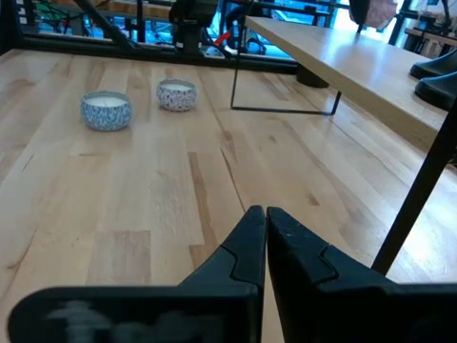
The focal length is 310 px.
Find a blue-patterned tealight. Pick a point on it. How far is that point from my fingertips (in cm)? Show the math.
Where the fingertips would meet: at (272, 223), depth ≈ 10.9 cm
Blue-patterned tealight: at (105, 105), depth ≈ 38.0 cm
Ahead = object depth − fingertip depth = 38.0 − 10.9 = 27.1 cm
Right of the fingertips ≈ -17.9 cm
Down from the fingertips ≈ -9.9 cm
Straight-line distance = √(ahead² + right² + down²) = √(27.1² + (-17.9)² + (-9.9)²) = 34.0 cm
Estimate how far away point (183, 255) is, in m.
0.244
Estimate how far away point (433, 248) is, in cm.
29.9
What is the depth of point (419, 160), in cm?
46.7
